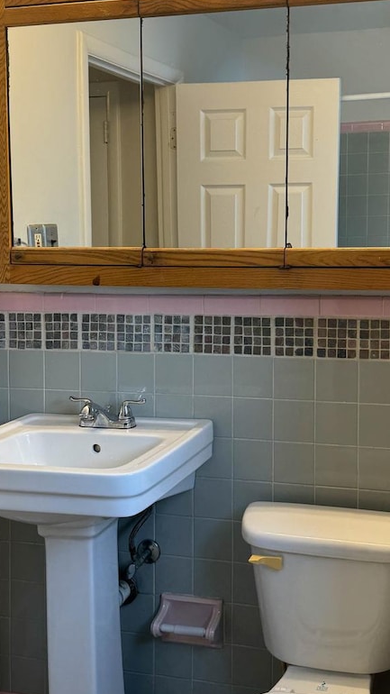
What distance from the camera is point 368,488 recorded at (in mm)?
2290

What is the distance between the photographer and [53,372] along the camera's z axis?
2.53 metres

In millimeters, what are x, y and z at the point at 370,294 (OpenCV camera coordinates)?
(426, -128, 2245)

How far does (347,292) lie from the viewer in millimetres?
2262

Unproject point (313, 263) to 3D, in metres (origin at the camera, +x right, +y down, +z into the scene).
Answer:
(0.28, -0.19, 2.16)

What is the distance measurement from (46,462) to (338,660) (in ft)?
2.86

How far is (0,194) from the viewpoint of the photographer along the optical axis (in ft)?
7.80

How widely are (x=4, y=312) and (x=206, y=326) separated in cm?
59

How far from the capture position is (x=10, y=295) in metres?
2.55

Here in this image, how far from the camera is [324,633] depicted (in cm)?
207

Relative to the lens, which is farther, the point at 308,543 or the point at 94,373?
the point at 94,373

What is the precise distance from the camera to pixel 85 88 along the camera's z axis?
2.32m

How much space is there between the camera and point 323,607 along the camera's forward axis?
6.78ft

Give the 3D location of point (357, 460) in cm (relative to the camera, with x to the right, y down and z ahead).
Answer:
(40, 28, 229)

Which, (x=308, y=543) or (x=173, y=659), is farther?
(x=173, y=659)

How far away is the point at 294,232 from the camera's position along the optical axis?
7.14ft

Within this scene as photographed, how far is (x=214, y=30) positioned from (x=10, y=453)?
115 cm

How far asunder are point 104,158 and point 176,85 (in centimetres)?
25

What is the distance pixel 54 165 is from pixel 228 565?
3.71ft

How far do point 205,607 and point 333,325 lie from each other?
83 cm
